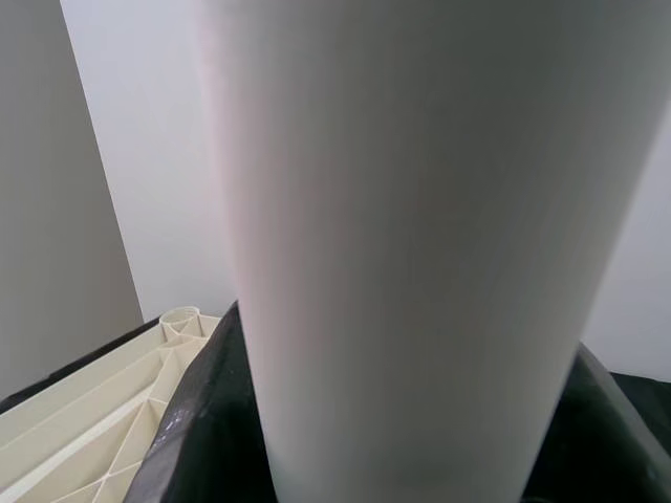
Guess how far pixel (337,301) is from the lens. (in millimetres) Answer: 52
How far does pixel (298,173) lie from the point of view of this shot? (in millimetres) Answer: 46
If I'm looking through this camera, how far away is pixel (98,444)? (in millimetres) Answer: 366
Judge whether pixel (121,474) lies more than 600 mm away from the camera. (Y/N) Answer: N.
Please give distance of pixel (298,173) from pixel (98,444). (in millimetres) Answer: 419
